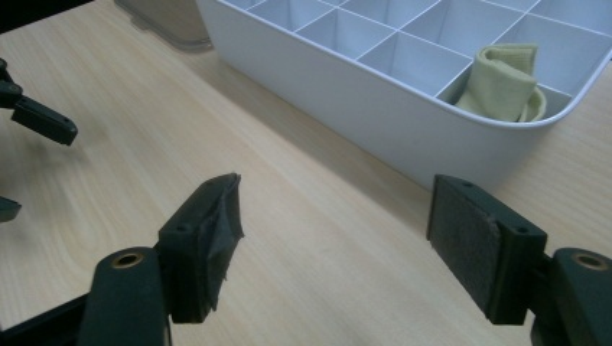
**Question:** which one closer to camera, pixel (453, 306) or pixel (560, 265)?
**Answer:** pixel (560, 265)

**Question:** Compare the depth of pixel (505, 316) and pixel (475, 75); which is closer to the camera?
**Answer:** pixel (505, 316)

**Question:** Camera-to-pixel (44, 87) range? [mm] Just the number.
**Answer:** 323

